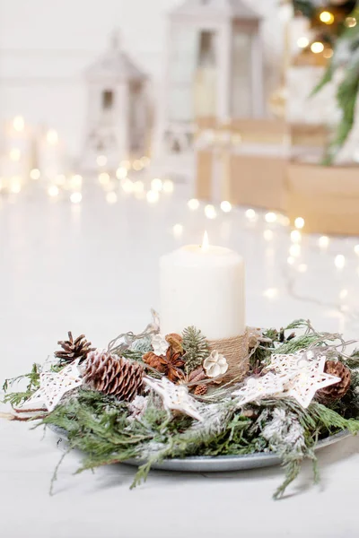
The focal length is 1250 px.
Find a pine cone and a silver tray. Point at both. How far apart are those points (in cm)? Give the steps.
Pine cone: pixel (114, 375), depth ~ 108.9 cm
Silver tray: pixel (219, 461), depth ~ 101.4 cm
Offset in the image plane ~ 10.9 cm
Depth offset = 108.9 - 101.4 = 7.5 cm
Distance = sqrt(offset in the image plane**2 + depth offset**2) = sqrt(10.9**2 + 7.5**2) = 13.2 cm
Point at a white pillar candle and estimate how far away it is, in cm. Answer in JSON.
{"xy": [203, 291], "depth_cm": 112.6}
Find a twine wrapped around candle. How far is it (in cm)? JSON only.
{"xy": [233, 355], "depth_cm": 114.4}
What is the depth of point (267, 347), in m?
1.222
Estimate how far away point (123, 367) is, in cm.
109.5
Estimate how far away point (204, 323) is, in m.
1.133
